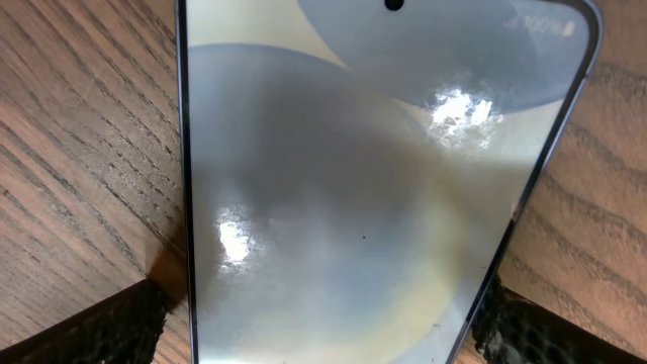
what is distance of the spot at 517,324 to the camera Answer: About 7.9 cm
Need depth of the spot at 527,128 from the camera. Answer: About 7.3 cm
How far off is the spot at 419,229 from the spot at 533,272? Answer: About 3.6 cm
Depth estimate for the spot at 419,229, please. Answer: About 8.5 cm
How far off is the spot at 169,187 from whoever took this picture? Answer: About 8.1 cm
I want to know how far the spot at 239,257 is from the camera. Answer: About 9.0 cm
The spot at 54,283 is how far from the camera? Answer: About 9.5 cm
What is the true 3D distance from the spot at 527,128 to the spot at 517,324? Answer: About 4.7 cm
